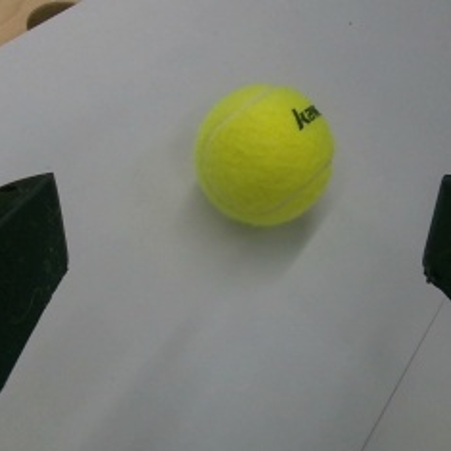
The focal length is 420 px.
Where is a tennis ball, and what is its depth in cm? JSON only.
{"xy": [265, 144], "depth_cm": 17.2}
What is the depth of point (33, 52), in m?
0.265
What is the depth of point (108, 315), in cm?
19.1
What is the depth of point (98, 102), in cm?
25.0
